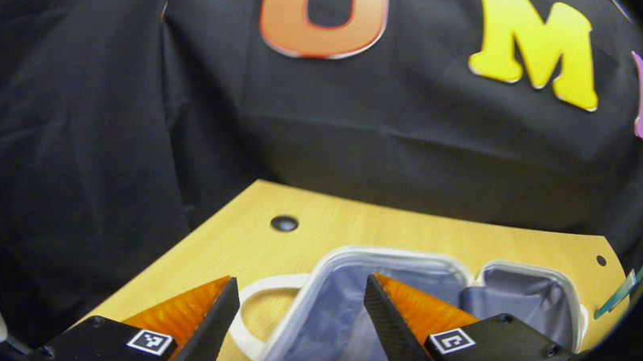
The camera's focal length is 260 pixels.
Distance of the suitcase at (357, 339) from the lens? (Use "N/A" if it's out of view.) -> 8.3 in
